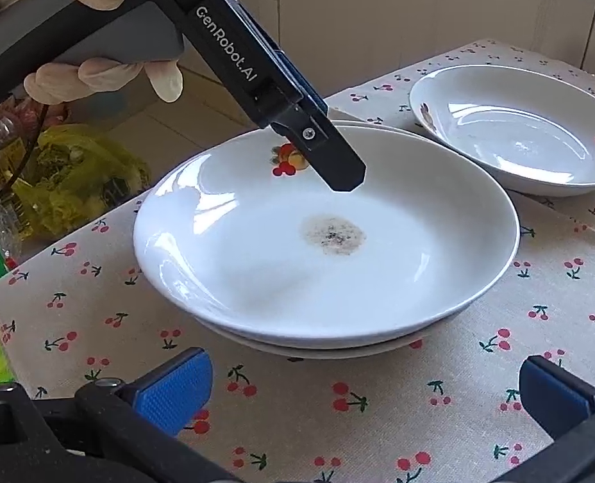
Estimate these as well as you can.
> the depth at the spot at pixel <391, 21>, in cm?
about 89.1 centimetres
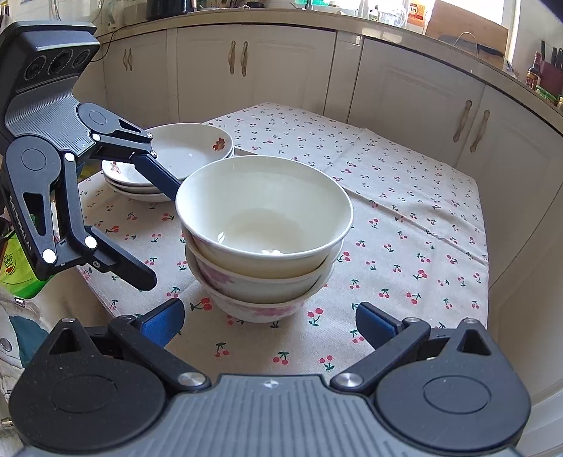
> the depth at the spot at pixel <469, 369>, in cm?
about 4.7 centimetres
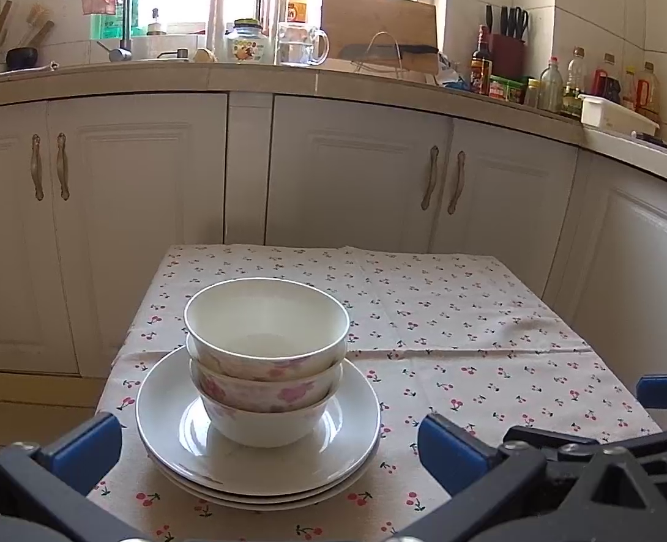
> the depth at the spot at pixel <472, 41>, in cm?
about 130.9 centimetres
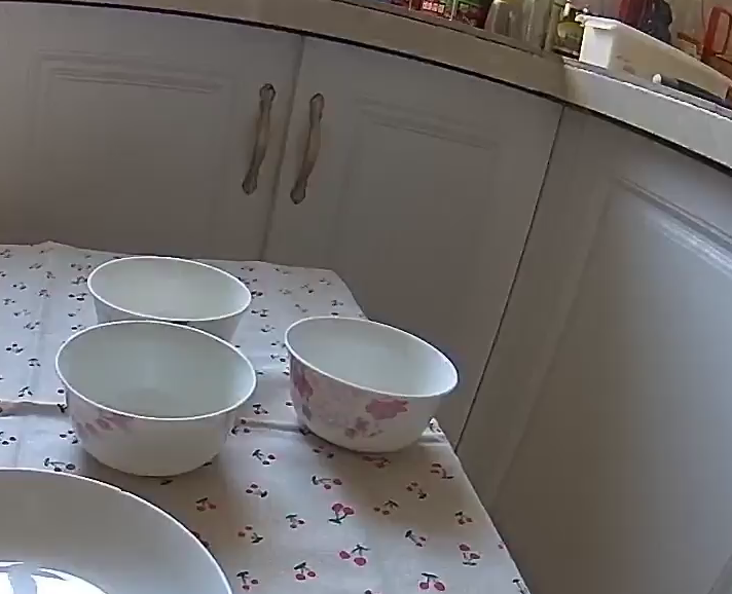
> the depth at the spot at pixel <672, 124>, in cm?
about 76.8 centimetres
